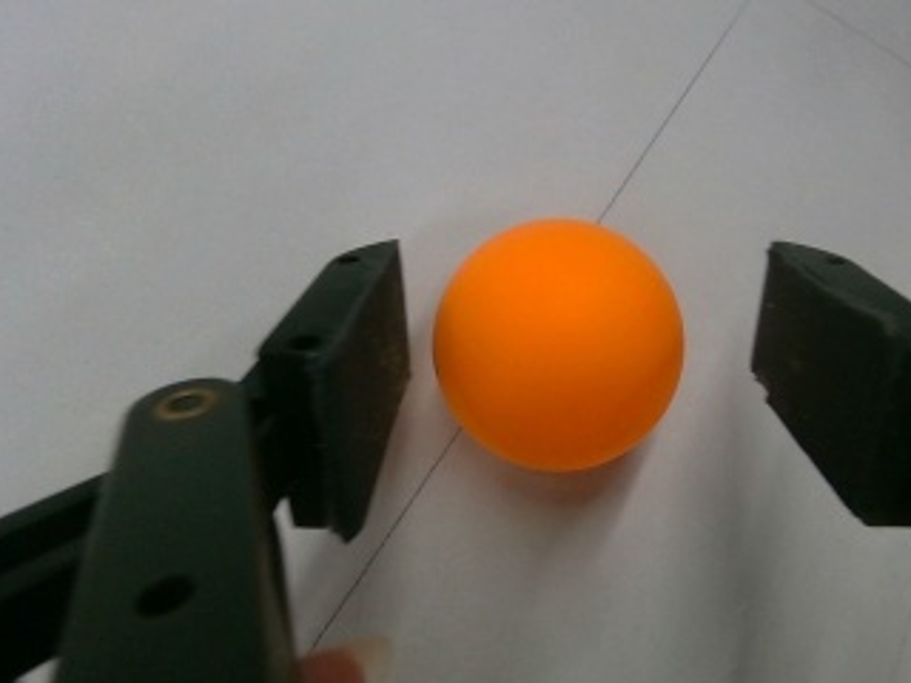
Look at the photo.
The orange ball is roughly 3.8 cm across.
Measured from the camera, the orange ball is 8.3 cm away.
